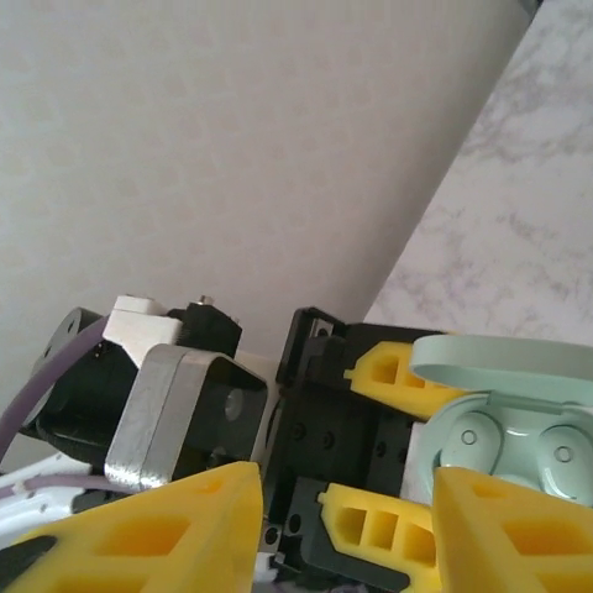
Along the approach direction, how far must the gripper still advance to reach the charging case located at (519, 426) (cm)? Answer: 4.1
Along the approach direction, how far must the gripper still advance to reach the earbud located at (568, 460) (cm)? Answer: 2.7
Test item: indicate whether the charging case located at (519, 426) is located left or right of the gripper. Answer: right
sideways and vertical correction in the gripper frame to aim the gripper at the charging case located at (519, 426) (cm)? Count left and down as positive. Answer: (-4.9, 2.0)
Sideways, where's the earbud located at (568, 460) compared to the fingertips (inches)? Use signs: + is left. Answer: -2.3
